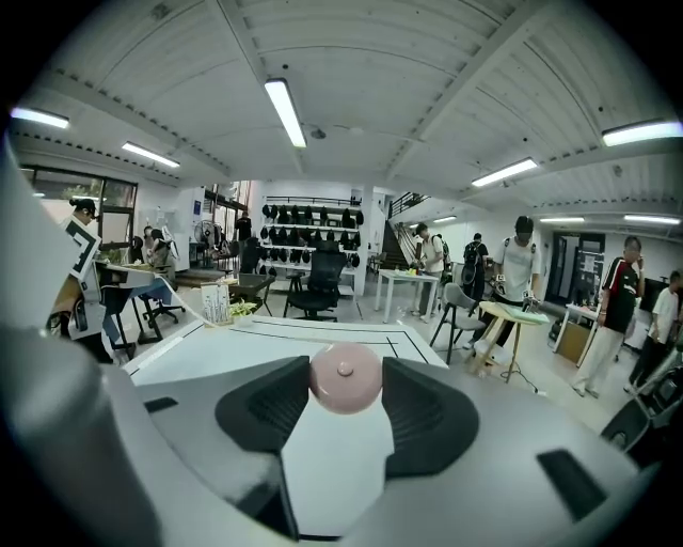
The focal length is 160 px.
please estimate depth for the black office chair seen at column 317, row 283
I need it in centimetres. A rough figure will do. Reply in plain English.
Measured from the camera, the black office chair seen at column 317, row 283 is 218 cm away.
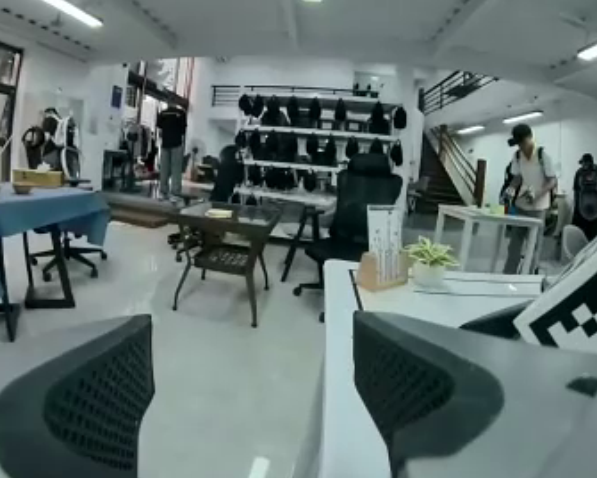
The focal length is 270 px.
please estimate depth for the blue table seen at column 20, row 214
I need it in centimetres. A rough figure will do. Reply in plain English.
Measured from the camera, the blue table seen at column 20, row 214 is 82 cm away.
